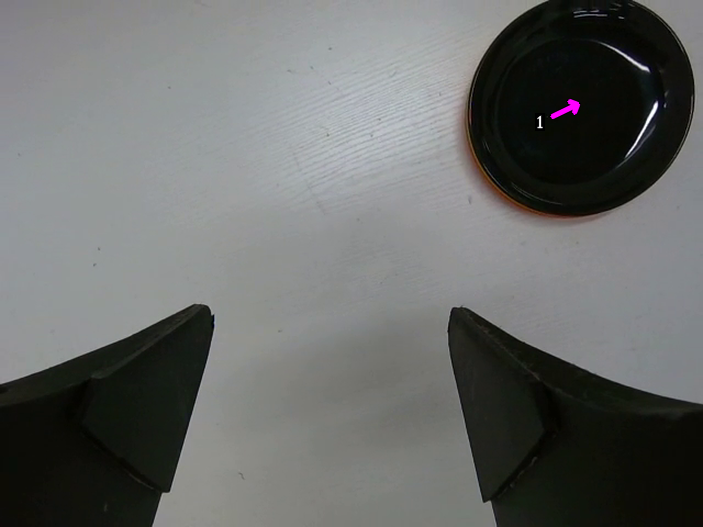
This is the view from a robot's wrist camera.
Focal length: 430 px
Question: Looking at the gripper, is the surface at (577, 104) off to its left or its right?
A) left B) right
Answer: B

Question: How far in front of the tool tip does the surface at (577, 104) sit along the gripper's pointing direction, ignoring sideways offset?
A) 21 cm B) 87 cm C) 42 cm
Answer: A

